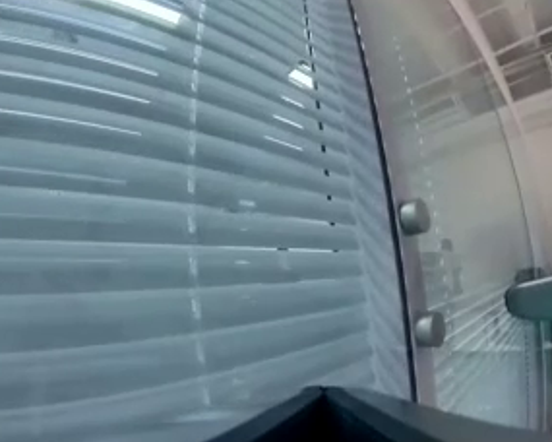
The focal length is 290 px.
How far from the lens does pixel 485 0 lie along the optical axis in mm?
1696

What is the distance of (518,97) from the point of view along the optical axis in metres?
2.069

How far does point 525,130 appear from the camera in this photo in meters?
2.195

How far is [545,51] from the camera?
1775mm

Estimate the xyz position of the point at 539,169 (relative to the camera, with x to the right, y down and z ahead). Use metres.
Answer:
(2.412, -0.550, 2.062)

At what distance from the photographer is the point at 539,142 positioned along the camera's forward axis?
2092 mm

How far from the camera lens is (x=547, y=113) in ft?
6.485

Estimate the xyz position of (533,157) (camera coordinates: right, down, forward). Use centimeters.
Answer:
(239.0, -66.8, 211.4)

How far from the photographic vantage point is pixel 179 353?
4.29 inches

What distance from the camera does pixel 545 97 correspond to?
1.888 metres

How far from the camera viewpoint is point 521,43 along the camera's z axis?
6.112 ft
